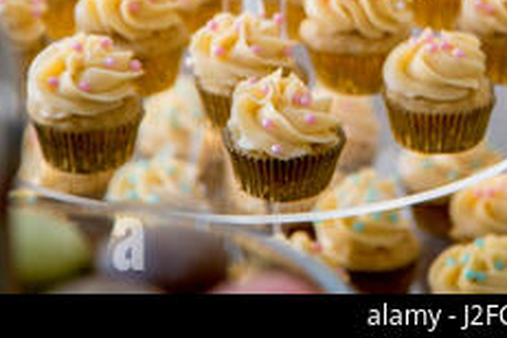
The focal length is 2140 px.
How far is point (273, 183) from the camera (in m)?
0.796
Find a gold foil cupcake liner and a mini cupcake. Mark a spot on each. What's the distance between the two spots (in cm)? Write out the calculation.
Gold foil cupcake liner: pixel (284, 172), depth ~ 79.4 cm
Mini cupcake: pixel (84, 104), depth ~ 80.9 cm
Gap in the image plane ~ 8.1 cm
Depth gap = 80.9 - 79.4 = 1.5 cm
Straight-line distance = sqrt(gap in the image plane**2 + depth gap**2) = sqrt(8.1**2 + 1.5**2) = 8.2 cm
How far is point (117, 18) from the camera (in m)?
0.863
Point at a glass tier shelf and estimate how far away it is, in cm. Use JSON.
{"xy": [505, 137], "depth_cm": 84.0}
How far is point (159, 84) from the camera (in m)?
0.876
